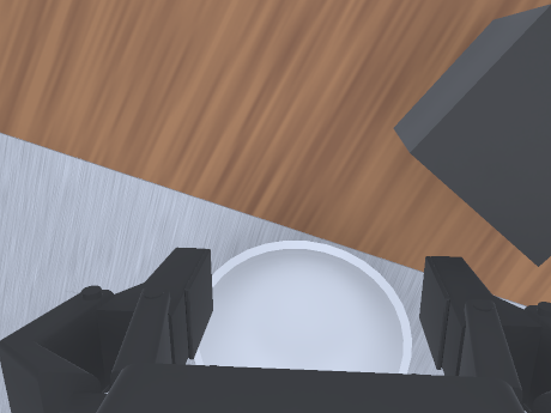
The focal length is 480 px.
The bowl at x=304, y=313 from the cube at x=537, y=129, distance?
10.9 centimeters
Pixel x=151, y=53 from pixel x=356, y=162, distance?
8.4 centimeters
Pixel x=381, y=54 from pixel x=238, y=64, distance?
5.0 centimeters
